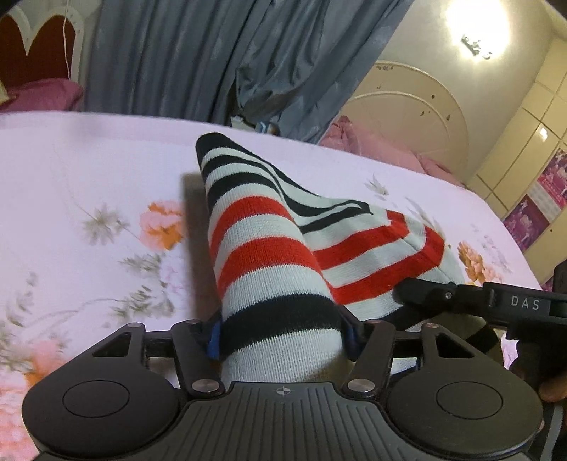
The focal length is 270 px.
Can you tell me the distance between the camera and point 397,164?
1467 mm

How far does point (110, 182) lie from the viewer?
0.794ft

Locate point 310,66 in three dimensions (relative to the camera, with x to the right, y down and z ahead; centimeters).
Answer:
(12.4, -84.5, 104.1)

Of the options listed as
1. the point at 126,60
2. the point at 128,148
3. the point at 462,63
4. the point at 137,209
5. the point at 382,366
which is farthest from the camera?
the point at 462,63

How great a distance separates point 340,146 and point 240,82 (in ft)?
2.12

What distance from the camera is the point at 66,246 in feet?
0.58

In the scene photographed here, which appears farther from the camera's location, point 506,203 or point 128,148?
point 506,203

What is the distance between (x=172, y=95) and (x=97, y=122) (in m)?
1.04

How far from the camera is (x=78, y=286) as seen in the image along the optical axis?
0.16m

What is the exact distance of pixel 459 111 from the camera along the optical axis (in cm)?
156.5

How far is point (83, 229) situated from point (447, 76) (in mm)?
2117

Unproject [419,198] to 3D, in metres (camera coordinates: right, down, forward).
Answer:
(0.291, -0.103, 0.515)

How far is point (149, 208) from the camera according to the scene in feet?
0.80

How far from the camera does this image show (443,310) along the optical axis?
16.6 cm

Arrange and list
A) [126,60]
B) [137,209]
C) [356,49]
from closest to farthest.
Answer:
[137,209], [126,60], [356,49]

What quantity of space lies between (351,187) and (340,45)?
1113mm

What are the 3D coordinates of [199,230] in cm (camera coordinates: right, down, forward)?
(-8.2, -1.5, 25.1)

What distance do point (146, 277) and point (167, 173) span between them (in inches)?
5.67

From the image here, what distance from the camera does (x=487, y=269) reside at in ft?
1.47

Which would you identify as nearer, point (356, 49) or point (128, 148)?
point (128, 148)

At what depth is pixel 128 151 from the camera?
28.3 centimetres

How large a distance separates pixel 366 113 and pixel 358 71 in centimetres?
39.2

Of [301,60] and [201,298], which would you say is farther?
[301,60]
